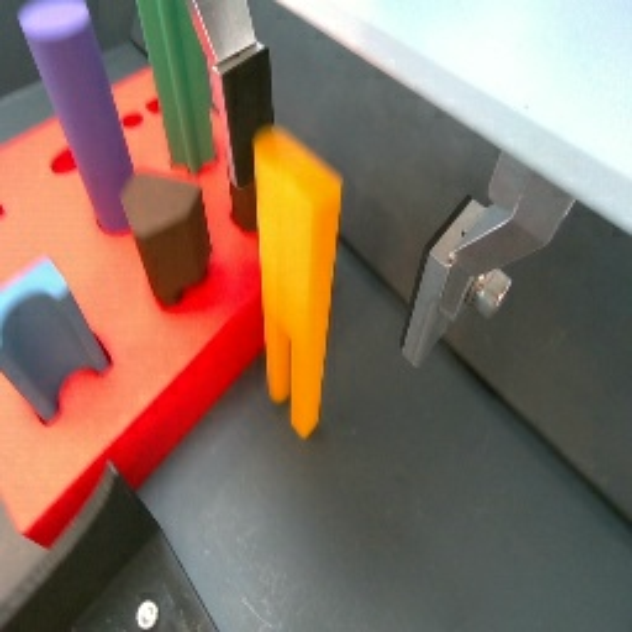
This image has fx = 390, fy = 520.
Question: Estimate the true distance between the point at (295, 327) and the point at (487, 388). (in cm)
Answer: 16.6 cm

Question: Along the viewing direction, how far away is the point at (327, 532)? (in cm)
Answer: 23.0 cm

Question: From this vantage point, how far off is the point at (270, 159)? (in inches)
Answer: 5.8 in

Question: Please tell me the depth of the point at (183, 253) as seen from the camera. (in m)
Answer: 0.218 m

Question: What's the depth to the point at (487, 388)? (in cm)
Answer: 27.7 cm

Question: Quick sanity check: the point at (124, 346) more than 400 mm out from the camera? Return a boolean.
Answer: false

